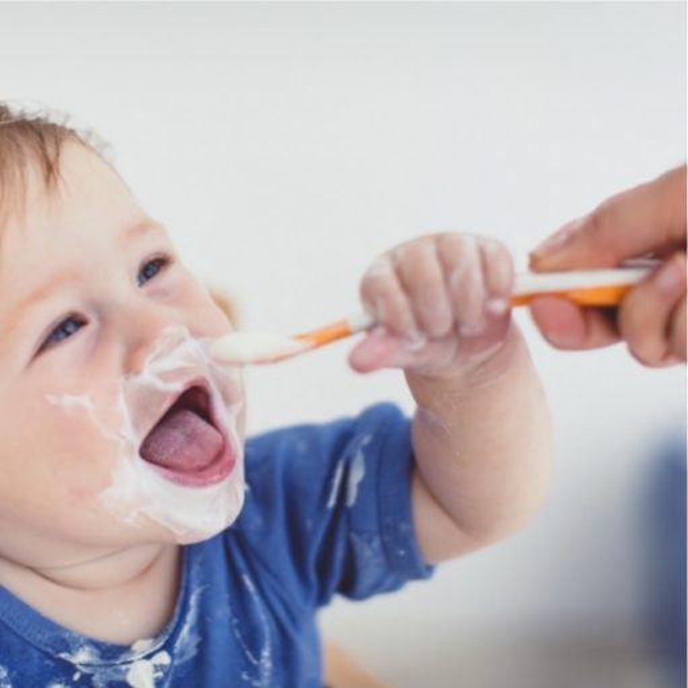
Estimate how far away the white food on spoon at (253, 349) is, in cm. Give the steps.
Opposite edges: (208, 347), (312, 347)
Physical size across the view ≈ 4.1 cm
Size in pixels = 312 − 208 = 104 px
Focal length ≈ 1070 px
Depth = focal length × physical size / size in pixels = 1070 × 4.1 / 104 = 42.2 cm
